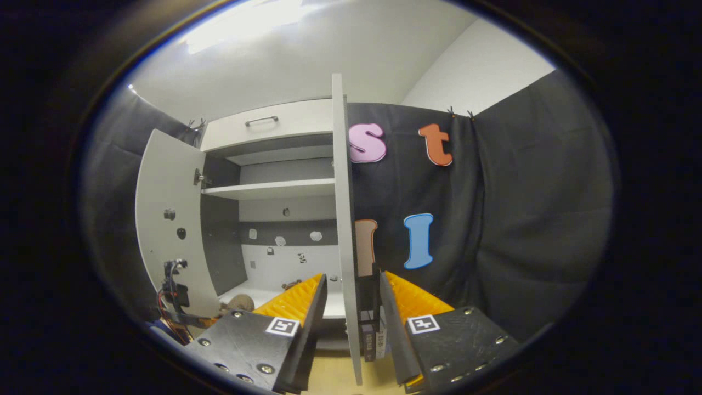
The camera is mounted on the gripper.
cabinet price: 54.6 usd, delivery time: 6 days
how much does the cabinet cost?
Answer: the cabinet costs 54.6 usd.
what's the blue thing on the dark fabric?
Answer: it's a blue cutout shaped like a letter, probably an l or an i.
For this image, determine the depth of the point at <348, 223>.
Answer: 7.7 in
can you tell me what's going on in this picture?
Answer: a two-fingered gripper is in front of an open, mostly empty cabinet, with colourful letters on a black curtain beside it.
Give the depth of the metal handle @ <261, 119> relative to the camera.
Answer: 17.9 in
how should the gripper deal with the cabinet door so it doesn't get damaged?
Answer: hold it gently by the edge and swing it slowly along its hinge without forcing it.
